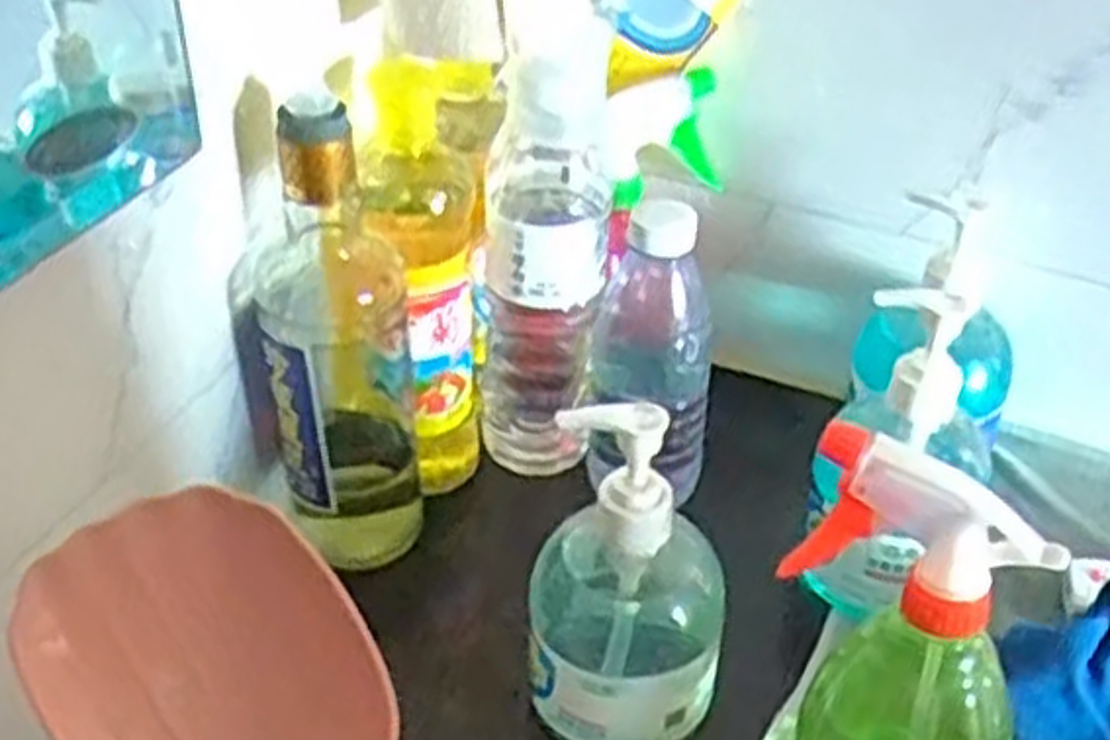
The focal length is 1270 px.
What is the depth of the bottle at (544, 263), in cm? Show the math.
Endpoints: (552, 53), (539, 475)
Physical size ≈ 21.5 cm
Size in the image = √((552 − 539)² + (475 − 53)²) = 422 px
Depth = focal length × physical size ÷ size in the image = 1270 × 21.5 ÷ 422 = 64.7 cm
